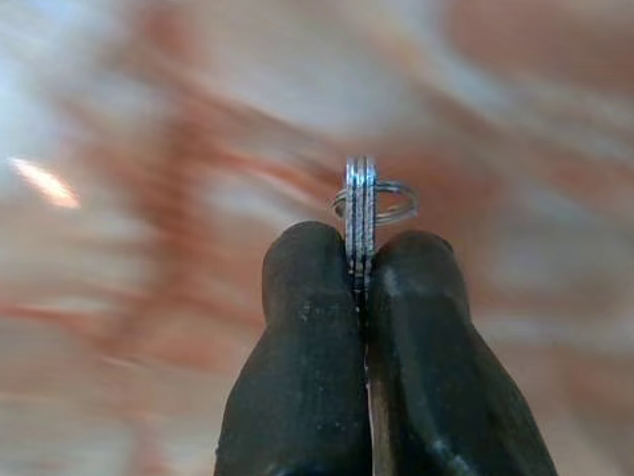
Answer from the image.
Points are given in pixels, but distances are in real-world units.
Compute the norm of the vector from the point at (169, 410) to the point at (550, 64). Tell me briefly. Somewhere around 15.2cm.
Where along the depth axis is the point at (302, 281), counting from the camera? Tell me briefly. Looks like 7.9cm.
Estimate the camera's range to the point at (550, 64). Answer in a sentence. It's roughly 11.3cm from the lens.
